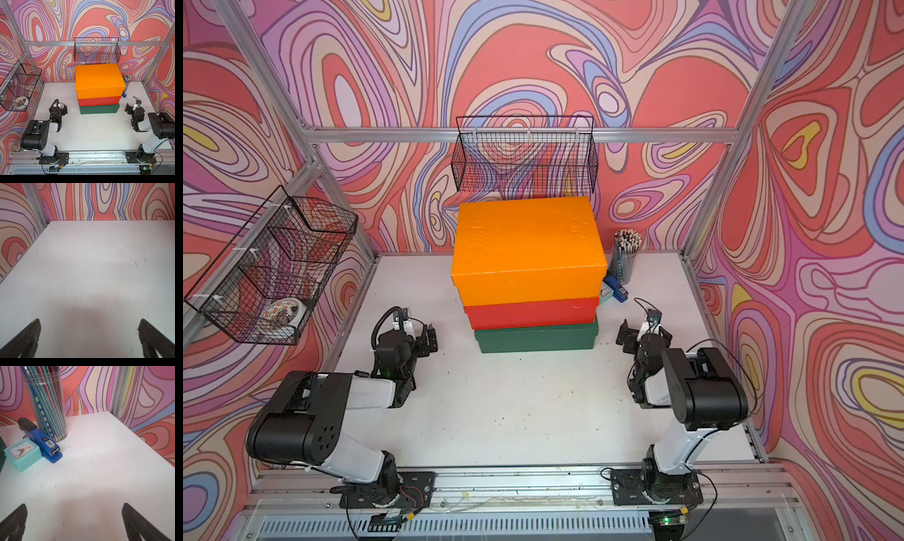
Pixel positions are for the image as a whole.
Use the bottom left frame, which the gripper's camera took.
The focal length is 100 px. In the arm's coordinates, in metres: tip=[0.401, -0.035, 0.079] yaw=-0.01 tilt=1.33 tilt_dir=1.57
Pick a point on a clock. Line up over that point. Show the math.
Clock: pixel (22, 453)
Where the gripper would land: (77, 530)
Offset right in the image ≈ -0.117 m
Offset up in the image ≈ 0.123 m
Image right, in the arm's axes = (cos(yaw), sin(yaw)) = (cos(-0.01), sin(-0.01)) = (1.000, -0.010)
Image up, in the arm's axes = (-sin(yaw), cos(yaw)) = (0.010, 1.000)
Move = offset right × image right + offset up × image up = -0.117 × (1.000, -0.010) + 0.123 × (0.010, 1.000) = (-0.116, 0.124) m
Goal = tip + move = (0.401, -0.035) + (-0.116, 0.124) = (0.285, 0.089) m
Length of the move = √((-0.116)² + 0.124²) = 0.170 m
Lined up to begin with (within 0.02 m)? 0.170 ≥ 0.02, so no
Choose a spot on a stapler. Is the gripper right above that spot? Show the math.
Stapler: pixel (46, 442)
Where the gripper would land: (77, 530)
Offset right in the image ≈ -0.067 m
Offset up in the image ≈ 0.142 m
Image right, in the arm's axes = (cos(yaw), sin(yaw)) = (cos(-0.01), sin(-0.01)) = (1.000, -0.010)
Image up, in the arm's axes = (-sin(yaw), cos(yaw)) = (0.010, 1.000)
Move = offset right × image right + offset up × image up = -0.067 × (1.000, -0.010) + 0.142 × (0.010, 1.000) = (-0.066, 0.143) m
Goal = tip + move = (0.401, -0.035) + (-0.066, 0.143) = (0.335, 0.108) m
Length of the move = √((-0.066)² + 0.143²) = 0.157 m
Lined up (within 0.02 m)? 0.157 ≥ 0.02, so no
